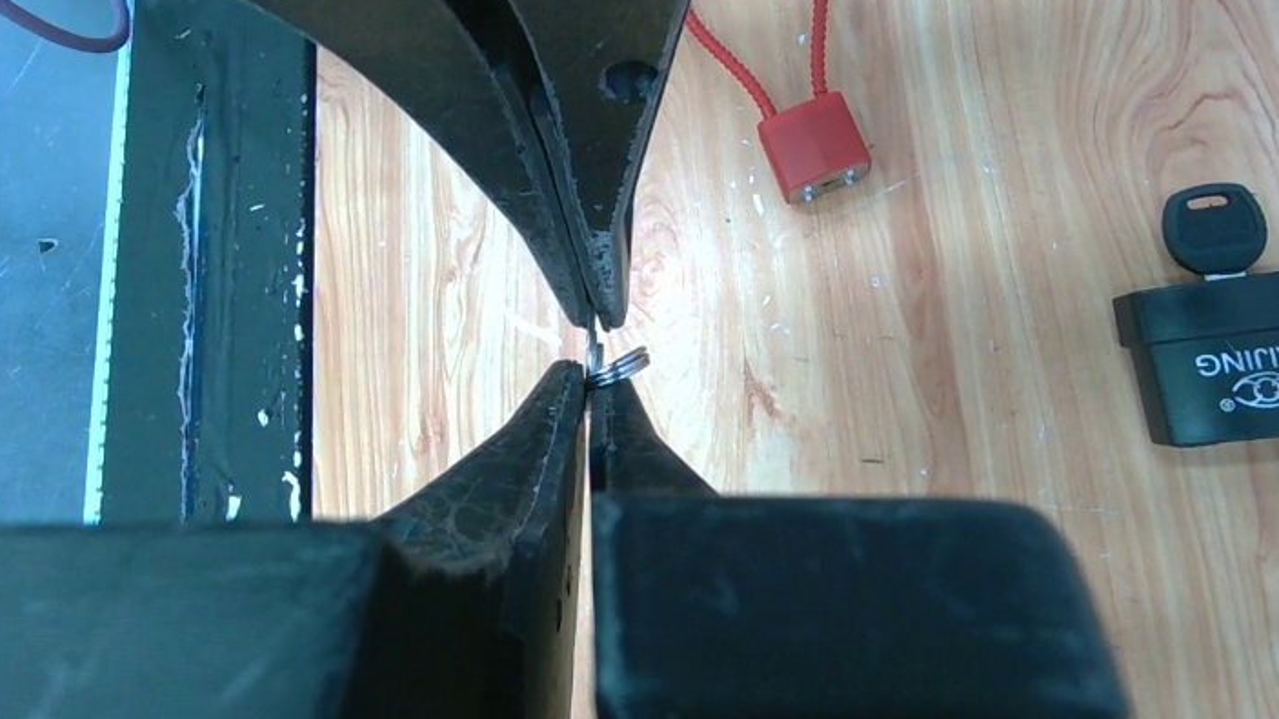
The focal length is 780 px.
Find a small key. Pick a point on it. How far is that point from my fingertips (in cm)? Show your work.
Where the fingertips would meet: pixel (590, 387), depth ≈ 14.9 cm
Small key: pixel (1210, 219), depth ≈ 24.1 cm
Forward = object depth − fingertip depth = 24.1 − 14.9 = 9.2 cm
Right of the fingertips ≈ 19.0 cm
Down from the fingertips ≈ -4.1 cm
Total distance = √(forward² + right² + down²) = √(9.2² + 19.0² + (-4.1)²) = 21.5 cm
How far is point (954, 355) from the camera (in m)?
0.28
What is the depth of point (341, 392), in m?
0.35
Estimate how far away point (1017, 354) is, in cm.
26.9
